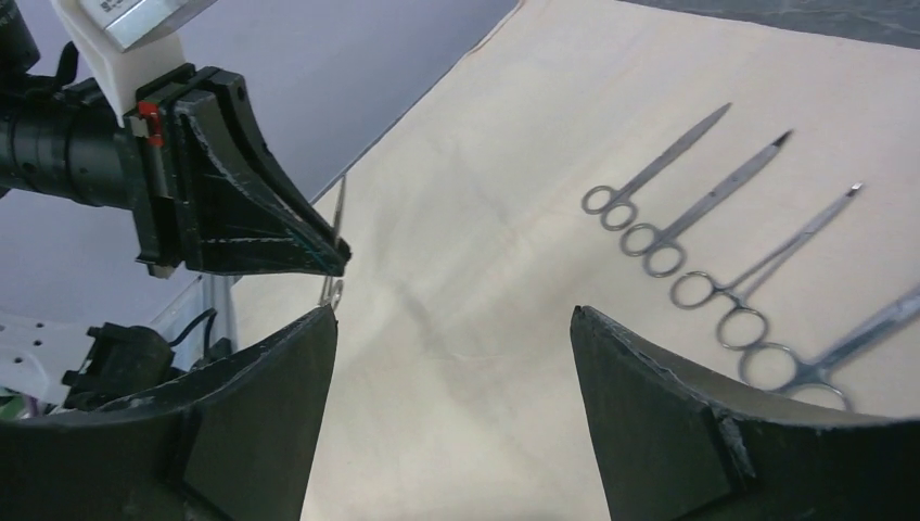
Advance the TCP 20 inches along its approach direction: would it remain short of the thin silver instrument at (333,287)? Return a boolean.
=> false
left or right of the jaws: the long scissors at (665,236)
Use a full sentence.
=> For alignment with the long scissors at (665,236), the direction of travel is right.
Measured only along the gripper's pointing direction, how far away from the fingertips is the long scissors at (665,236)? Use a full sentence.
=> Counting only the direction the gripper points, the long scissors at (665,236) is ahead of the jaw tips by 144 millimetres.
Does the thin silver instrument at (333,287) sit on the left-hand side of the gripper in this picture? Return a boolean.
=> true
